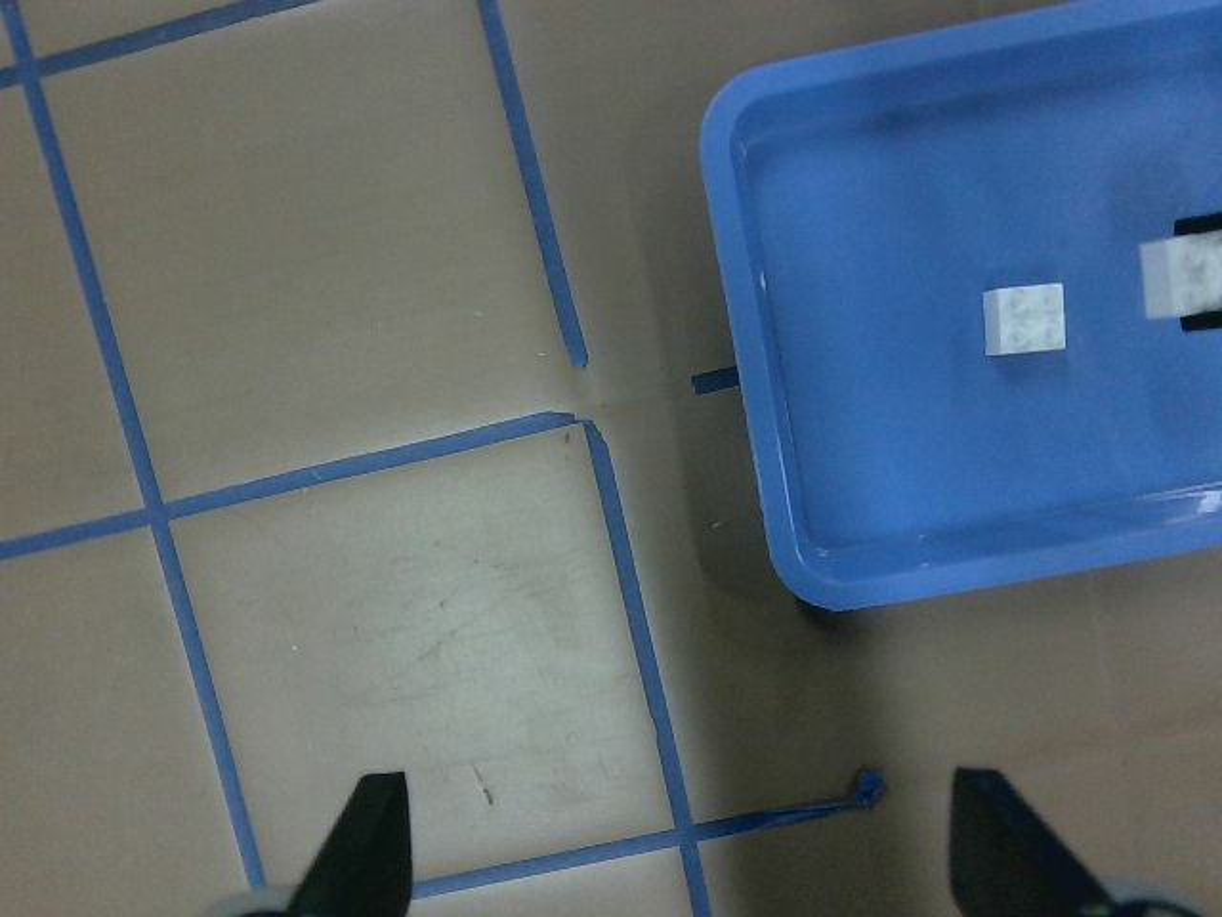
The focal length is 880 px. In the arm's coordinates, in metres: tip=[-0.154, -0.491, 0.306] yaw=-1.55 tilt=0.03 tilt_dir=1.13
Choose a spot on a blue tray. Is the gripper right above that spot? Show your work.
Blue tray: at (892, 180)
Spot straight below the gripper: (654, 514)
Offset right in the image ≈ 0.123 m
Offset up in the image ≈ 0.172 m
Image right, in the arm's axes = (cos(yaw), sin(yaw)) = (cos(-1.55), sin(-1.55)) = (0.021, -1.000)
Image up, in the arm's axes = (-sin(yaw), cos(yaw)) = (1.000, 0.021)
Move = offset right · image right + offset up · image up = 0.123 · (0.021, -1.000) + 0.172 · (1.000, 0.021) = (0.175, -0.119) m
New position = tip + move = (-0.154, -0.491) + (0.175, -0.119) = (0.021, -0.610) m
Length of the move = √(0.175² + (-0.119)²) = 0.212 m
Lined up (within 0.02 m)? 0.212 ≥ 0.02, so no
